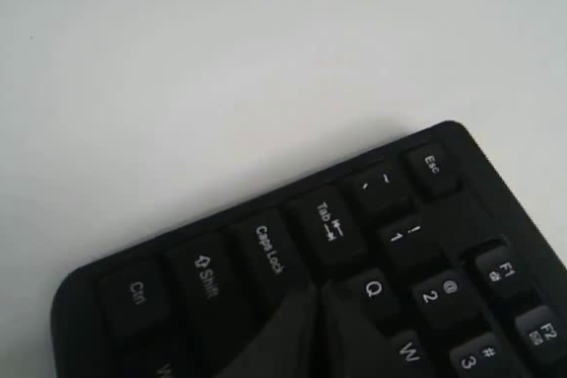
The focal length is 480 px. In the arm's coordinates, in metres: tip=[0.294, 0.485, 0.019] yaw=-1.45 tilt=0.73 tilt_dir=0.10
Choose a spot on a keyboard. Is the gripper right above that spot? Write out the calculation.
Keyboard: at (414, 223)
Going straight down, the gripper lands at: (313, 352)
Offset right in the picture ~ 0.028 m
Offset up in the picture ~ 0.035 m
Picture right, in the arm's axes = (cos(yaw), sin(yaw)) = (cos(-1.45), sin(-1.45)) = (0.121, -0.993)
Picture up, in the arm's axes = (-sin(yaw), cos(yaw)) = (0.993, 0.121)
Move = offset right * picture right + offset up * picture up = 0.028 * (0.121, -0.993) + 0.035 * (0.993, 0.121) = (0.038, -0.024) m
Target = tip + move = (0.294, 0.485) + (0.038, -0.024) = (0.332, 0.461) m
Distance to move = sqrt(0.038**2 + (-0.024)**2) = 0.045 m
Lined up (within 0.02 m)? 0.045 >= 0.02, so no
